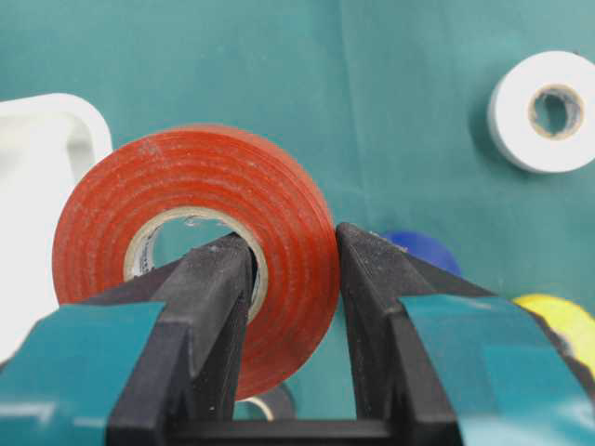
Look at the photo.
[INFO] the spot at pixel [502, 431] z-depth (mm): 69
[INFO] more remote of the spot at pixel [451, 409] and the spot at pixel [369, 41]: spot at pixel [369, 41]
[INFO] the spot at pixel [128, 346] z distance from camera (mm): 86
[INFO] depth of the spot at pixel [486, 265] (mm): 405
[INFO] the spot at pixel [442, 413] depth value (mm): 72
[INFO] depth at the spot at pixel [444, 412] (mm): 72
